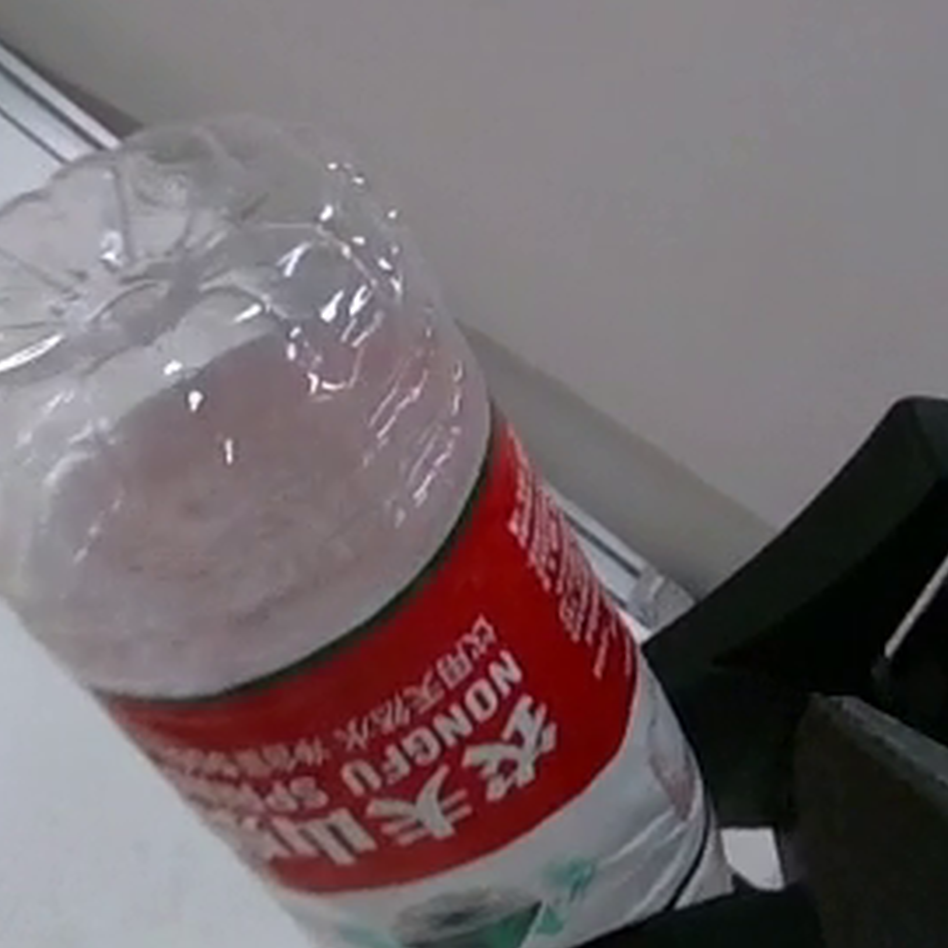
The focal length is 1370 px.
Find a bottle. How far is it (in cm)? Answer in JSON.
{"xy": [187, 400], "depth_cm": 14.0}
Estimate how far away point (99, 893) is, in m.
0.539
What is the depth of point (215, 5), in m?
0.727
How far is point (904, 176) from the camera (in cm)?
66.7
